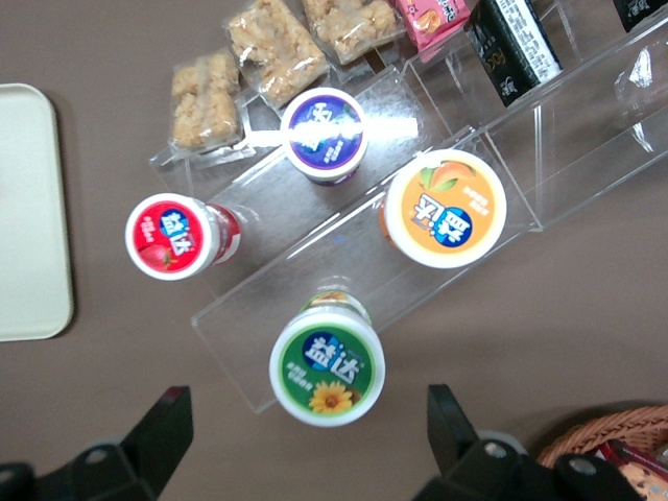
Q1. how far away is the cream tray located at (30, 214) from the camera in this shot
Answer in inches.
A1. approximately 16.7 inches

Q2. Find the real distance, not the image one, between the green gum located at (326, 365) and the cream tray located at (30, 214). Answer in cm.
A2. approximately 41.1 centimeters

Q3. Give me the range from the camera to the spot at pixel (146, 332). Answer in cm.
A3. approximately 42.6 centimeters

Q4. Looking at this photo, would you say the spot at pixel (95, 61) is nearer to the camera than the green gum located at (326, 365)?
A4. no

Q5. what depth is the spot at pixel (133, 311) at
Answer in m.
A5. approximately 0.426 meters

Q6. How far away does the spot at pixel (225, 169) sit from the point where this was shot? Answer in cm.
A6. approximately 41.4 centimeters

